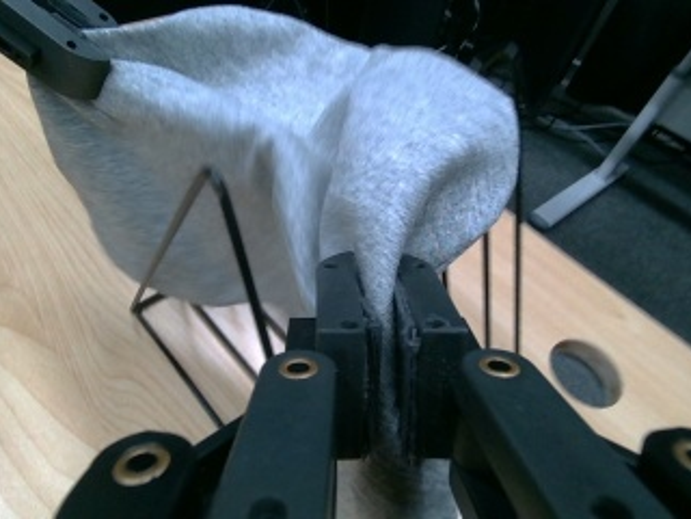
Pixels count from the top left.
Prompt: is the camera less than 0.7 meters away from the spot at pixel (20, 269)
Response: yes

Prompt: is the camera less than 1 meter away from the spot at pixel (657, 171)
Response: no

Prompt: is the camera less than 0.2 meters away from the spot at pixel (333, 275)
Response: yes

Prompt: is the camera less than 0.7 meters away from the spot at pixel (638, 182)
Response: no

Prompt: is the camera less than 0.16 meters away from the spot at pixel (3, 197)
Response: no

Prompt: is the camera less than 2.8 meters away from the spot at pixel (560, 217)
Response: yes

